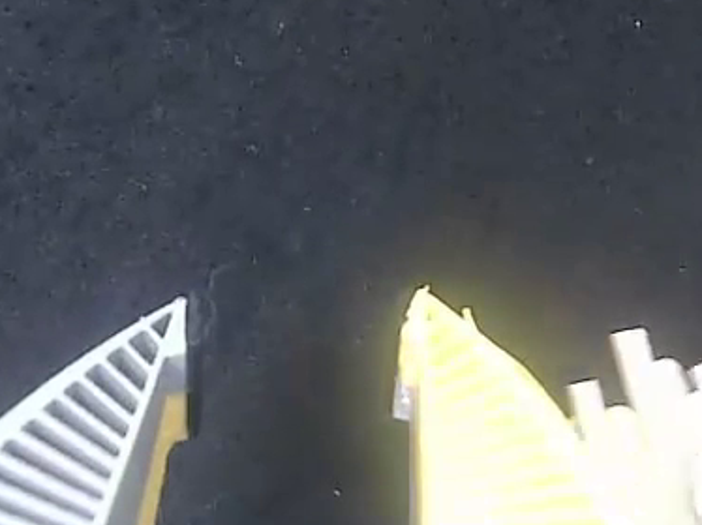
In this image, the depth of the point at <0, 336> is roughly 15.9 centimeters.
Seen from the camera, the point at <181, 389> lies at a depth of 11.6 centimeters.
Judging by eye, the point at <205, 302> is 16.9 centimeters from the camera.
